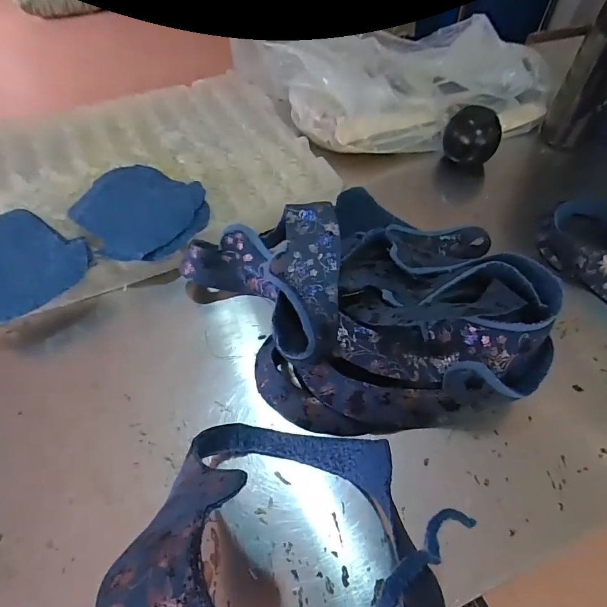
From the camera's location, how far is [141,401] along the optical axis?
38.1cm

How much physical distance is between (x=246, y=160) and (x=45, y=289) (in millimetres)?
323

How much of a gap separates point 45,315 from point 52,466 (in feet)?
0.601

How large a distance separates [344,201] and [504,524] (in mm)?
367

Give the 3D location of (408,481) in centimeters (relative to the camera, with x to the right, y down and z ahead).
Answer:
(10.0, 17.0, 33.8)

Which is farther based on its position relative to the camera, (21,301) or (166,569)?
(21,301)

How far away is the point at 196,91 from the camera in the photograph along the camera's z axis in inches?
28.86

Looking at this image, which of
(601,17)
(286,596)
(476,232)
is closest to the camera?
(286,596)

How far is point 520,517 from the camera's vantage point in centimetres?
29.4

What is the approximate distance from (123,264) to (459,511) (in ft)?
1.417

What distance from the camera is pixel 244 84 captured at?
746mm

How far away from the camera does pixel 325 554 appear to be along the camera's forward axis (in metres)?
0.288

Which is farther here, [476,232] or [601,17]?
[601,17]

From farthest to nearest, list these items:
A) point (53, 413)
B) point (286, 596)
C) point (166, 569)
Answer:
point (53, 413), point (286, 596), point (166, 569)

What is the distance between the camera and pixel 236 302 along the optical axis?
479 millimetres

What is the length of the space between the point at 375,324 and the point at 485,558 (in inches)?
8.46

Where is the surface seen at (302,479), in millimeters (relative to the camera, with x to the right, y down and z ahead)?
(1, 158, 326)

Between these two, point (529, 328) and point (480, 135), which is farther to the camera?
point (480, 135)

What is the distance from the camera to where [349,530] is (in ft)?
0.972

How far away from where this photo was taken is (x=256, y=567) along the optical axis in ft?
0.939

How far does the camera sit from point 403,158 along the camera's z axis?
2.149ft

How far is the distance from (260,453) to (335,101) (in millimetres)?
507

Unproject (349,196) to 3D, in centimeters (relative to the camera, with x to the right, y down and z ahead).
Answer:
(5.7, -12.0, 45.9)
